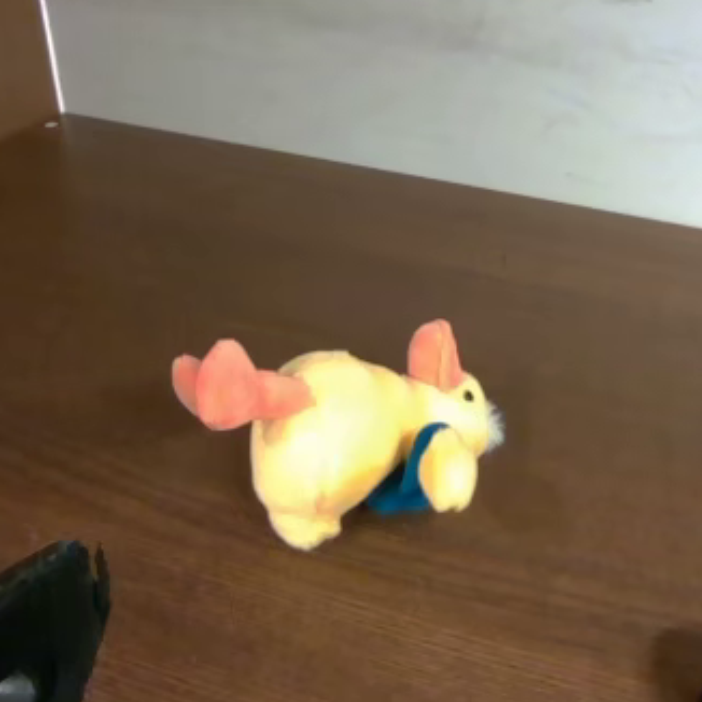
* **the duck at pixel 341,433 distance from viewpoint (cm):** 26.4
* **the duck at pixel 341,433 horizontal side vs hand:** left
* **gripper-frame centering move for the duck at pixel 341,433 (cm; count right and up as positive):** [-3.8, -8.0]
